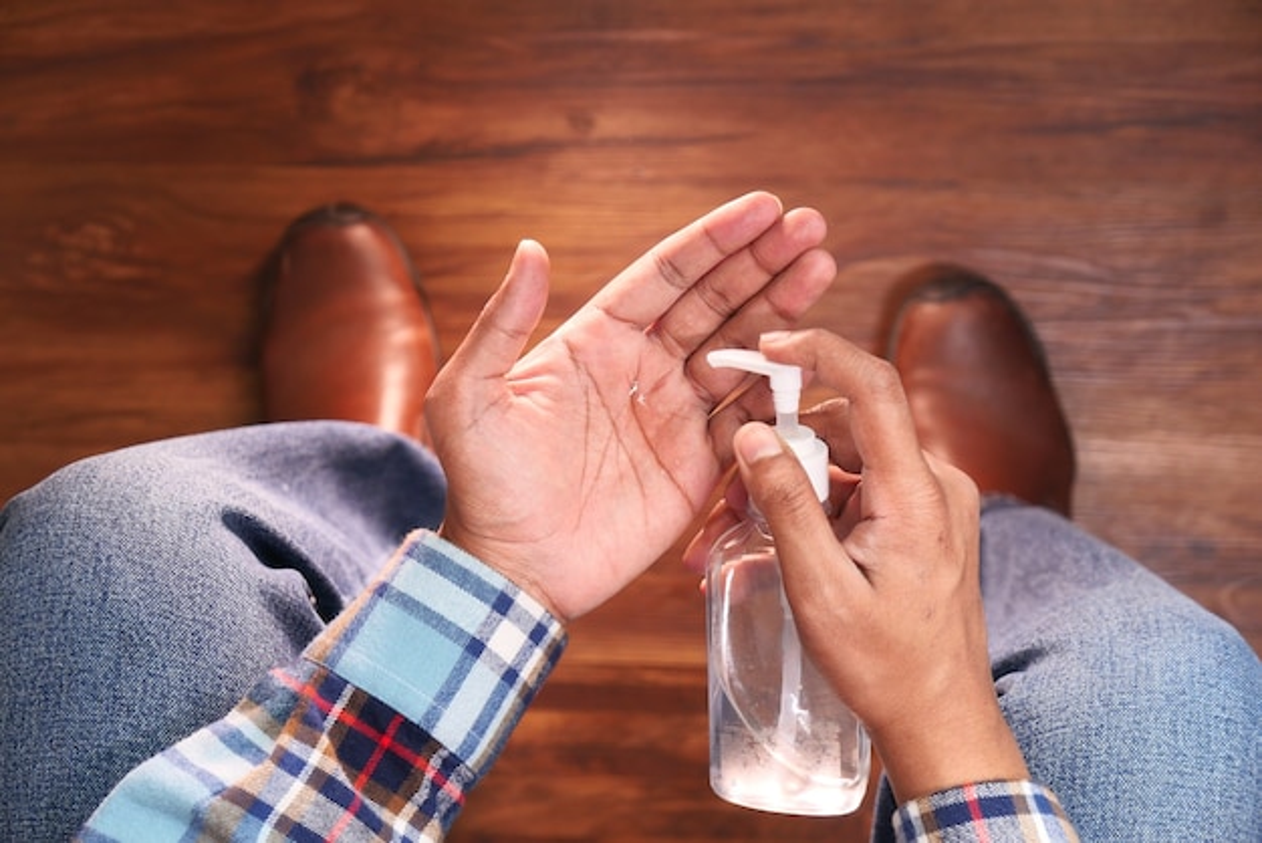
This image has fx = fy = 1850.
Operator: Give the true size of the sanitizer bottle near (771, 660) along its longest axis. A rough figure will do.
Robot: Around 7 inches, longest side.
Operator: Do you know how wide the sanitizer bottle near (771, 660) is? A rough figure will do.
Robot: roughly 2 inches
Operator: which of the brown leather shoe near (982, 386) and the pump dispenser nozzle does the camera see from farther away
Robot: The farther one is the brown leather shoe.
